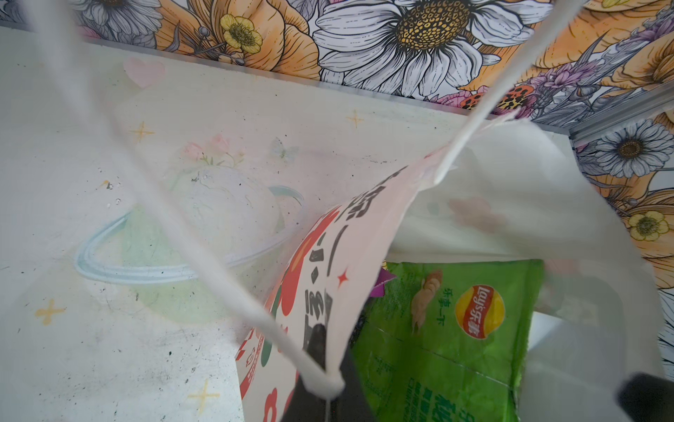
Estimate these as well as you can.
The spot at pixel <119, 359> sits 26.1 cm from the camera.
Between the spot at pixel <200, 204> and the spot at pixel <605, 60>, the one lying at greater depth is the spot at pixel <605, 60>.
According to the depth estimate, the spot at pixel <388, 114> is 45.4 cm from the camera.
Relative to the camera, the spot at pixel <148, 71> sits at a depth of 35.2 cm.
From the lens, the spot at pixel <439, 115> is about 49.2 cm away.
